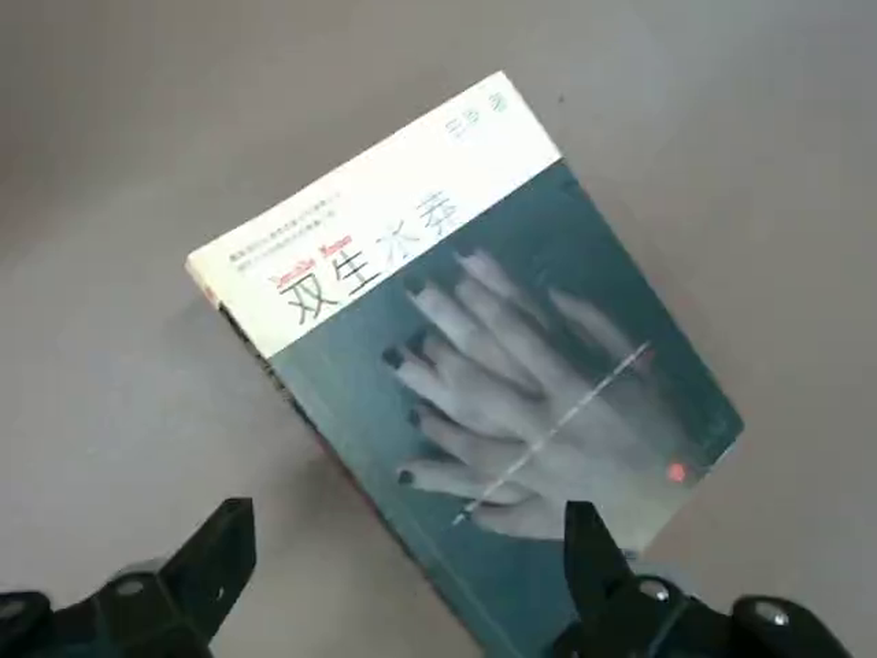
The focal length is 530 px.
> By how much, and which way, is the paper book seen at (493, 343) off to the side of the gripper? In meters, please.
Something like 0.030 m to the right.
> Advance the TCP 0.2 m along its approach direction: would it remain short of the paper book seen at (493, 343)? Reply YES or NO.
NO
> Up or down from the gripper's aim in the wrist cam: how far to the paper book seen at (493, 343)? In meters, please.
Just 0.038 m up.
